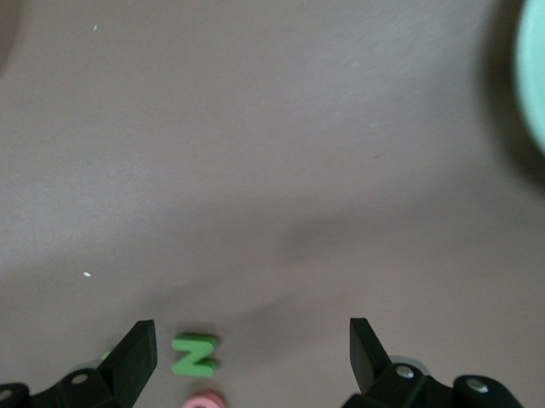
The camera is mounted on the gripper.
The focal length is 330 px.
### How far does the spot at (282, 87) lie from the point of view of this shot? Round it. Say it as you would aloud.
Twenty-two centimetres

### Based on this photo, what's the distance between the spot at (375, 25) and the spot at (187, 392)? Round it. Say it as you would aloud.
Thirty centimetres

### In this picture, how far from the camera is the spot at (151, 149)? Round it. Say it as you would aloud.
Twenty-three centimetres

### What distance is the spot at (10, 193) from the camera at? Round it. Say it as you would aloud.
Twenty-four centimetres

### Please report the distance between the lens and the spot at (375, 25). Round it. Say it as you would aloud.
Twenty-one centimetres

